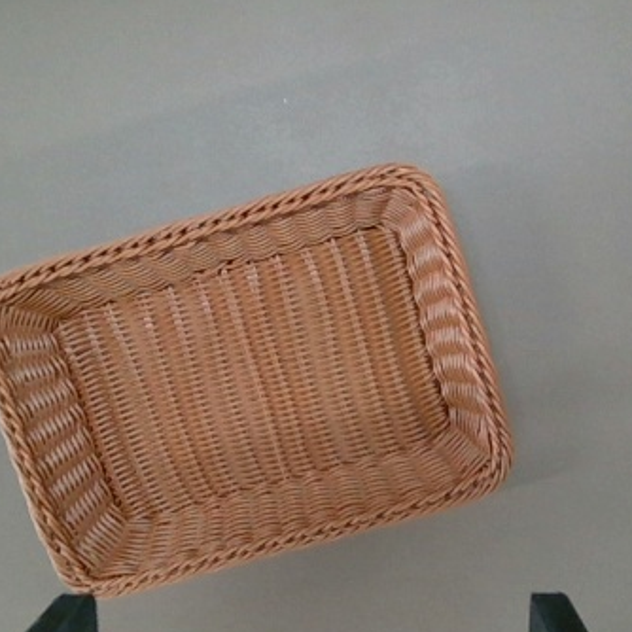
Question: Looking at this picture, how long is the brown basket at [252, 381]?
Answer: ~34.0 cm

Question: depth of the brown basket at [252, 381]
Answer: ~56.6 cm

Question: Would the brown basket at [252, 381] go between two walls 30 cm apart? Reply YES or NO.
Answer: YES

